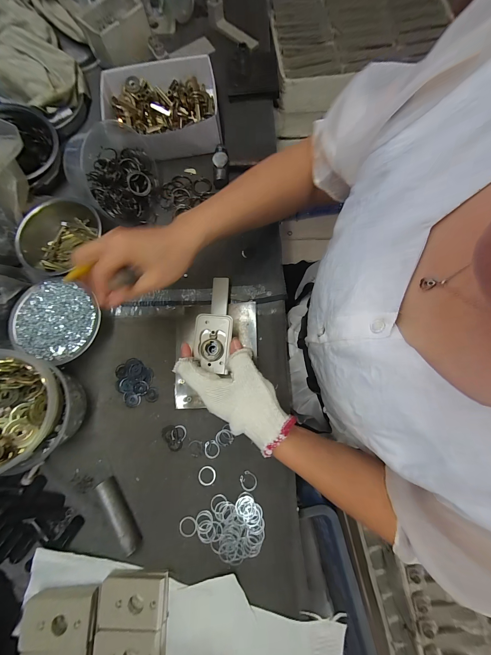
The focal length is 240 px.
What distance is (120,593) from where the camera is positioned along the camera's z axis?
30.0 cm

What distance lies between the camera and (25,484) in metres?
0.335

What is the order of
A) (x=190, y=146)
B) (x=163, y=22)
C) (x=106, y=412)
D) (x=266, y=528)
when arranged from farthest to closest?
(x=163, y=22)
(x=190, y=146)
(x=106, y=412)
(x=266, y=528)

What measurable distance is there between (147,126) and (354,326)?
517 millimetres

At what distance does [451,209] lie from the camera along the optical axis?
0.184m

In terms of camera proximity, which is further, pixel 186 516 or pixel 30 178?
pixel 30 178

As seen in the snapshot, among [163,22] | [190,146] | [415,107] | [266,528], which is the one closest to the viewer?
[415,107]

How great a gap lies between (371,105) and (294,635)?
1.956ft

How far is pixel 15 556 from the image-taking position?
1.041ft

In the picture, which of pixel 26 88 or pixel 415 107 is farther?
pixel 26 88

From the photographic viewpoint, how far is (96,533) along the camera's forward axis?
1.071 feet

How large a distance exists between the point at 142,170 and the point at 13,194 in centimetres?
19.2

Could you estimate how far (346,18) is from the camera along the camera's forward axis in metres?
0.702

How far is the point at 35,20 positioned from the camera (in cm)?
44.1

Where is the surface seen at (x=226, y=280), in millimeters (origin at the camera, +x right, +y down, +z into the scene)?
(-29, -73, 378)

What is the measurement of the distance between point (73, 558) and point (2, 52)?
2.703 feet

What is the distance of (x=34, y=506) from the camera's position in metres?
0.331

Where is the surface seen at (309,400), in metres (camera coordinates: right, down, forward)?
(0.114, 0.129, 0.431)

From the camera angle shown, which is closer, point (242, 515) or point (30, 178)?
point (242, 515)

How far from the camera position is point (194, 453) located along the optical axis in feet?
1.146

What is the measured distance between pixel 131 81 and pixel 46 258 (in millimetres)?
347

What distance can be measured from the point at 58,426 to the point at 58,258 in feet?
0.882

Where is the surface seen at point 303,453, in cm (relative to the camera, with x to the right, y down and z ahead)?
(6.7, 14.4, 27.8)
